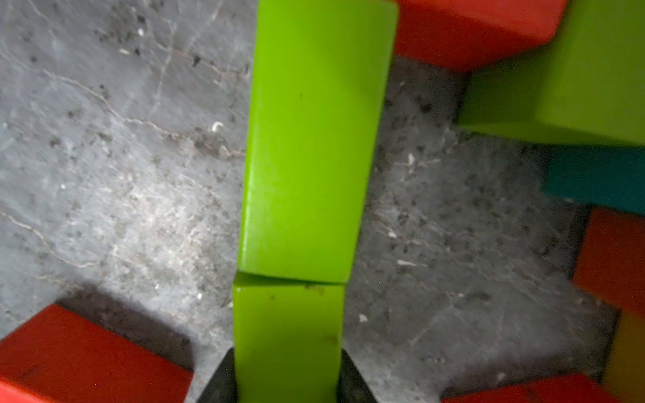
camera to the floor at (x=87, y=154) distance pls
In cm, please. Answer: The floor at (x=87, y=154) sits about 8.0 centimetres away.
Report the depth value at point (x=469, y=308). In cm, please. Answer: I'd say 11.1 centimetres.
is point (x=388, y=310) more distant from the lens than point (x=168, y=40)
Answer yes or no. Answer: yes
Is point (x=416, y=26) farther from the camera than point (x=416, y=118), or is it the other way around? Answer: Point (x=416, y=118) is farther.
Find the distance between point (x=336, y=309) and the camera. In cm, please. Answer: Somewhere near 7.1 centimetres.
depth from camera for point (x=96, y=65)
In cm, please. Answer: About 7.6 centimetres.
